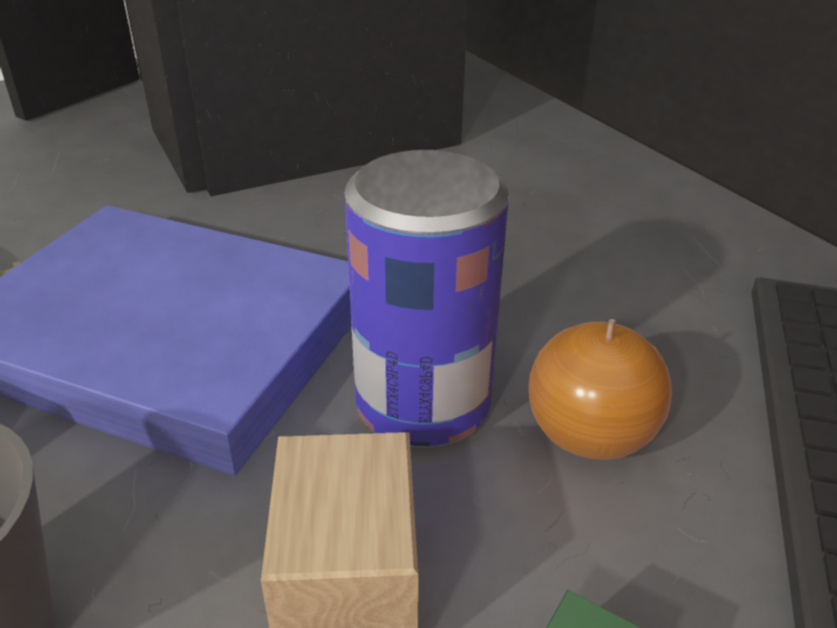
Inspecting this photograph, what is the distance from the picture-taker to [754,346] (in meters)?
0.429

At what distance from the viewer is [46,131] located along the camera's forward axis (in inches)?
25.44

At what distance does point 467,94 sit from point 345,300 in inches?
14.26

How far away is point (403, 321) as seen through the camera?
1.048ft

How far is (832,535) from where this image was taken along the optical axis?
308 millimetres

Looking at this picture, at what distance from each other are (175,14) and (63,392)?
0.837ft

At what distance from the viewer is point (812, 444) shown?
1.140 ft

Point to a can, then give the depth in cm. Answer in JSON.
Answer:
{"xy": [425, 292], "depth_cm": 31.0}

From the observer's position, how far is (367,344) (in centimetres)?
33.9

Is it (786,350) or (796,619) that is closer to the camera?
(796,619)

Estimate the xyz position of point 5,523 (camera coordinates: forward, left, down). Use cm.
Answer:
(23.7, 12.4, 6.3)

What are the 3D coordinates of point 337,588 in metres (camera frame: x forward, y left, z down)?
(0.253, 0.026, 0.088)

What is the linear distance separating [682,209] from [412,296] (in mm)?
310

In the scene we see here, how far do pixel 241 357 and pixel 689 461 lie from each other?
213mm

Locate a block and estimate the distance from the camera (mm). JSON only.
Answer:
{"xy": [342, 534], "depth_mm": 262}

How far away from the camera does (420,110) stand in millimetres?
598

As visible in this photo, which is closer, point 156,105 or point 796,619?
point 796,619

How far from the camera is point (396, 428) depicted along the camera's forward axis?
1.172ft

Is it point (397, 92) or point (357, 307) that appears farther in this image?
point (397, 92)
